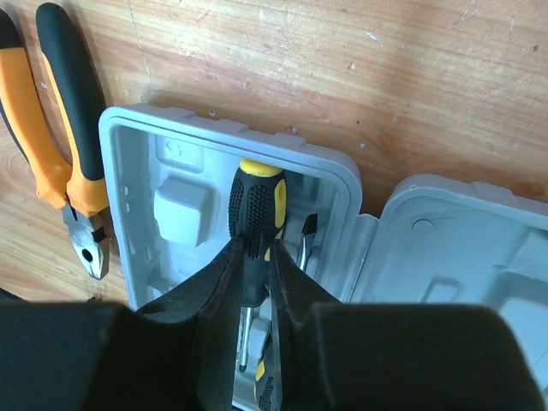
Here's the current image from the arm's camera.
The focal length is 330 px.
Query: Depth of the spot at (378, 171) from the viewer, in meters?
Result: 0.140 m.
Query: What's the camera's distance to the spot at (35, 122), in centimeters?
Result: 18.4 cm.
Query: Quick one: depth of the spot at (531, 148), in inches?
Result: 4.6 in.
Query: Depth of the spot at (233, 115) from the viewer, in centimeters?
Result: 15.0 cm.
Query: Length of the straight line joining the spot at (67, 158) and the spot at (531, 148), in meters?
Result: 0.234 m.
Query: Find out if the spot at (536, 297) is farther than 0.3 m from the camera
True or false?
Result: False.
